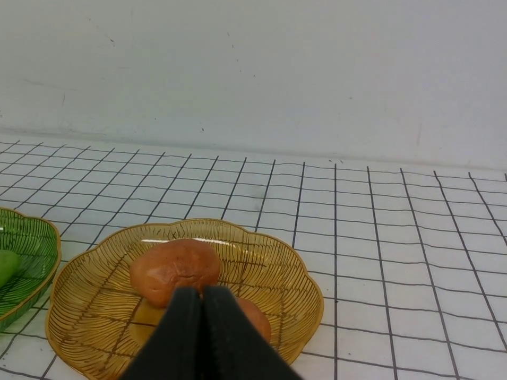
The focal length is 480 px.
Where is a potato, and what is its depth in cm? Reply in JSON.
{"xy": [179, 264], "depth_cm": 46.7}
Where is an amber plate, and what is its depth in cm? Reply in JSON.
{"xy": [101, 319], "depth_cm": 48.0}
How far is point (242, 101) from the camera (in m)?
0.807
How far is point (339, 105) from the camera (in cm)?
76.4
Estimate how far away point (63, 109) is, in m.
0.915
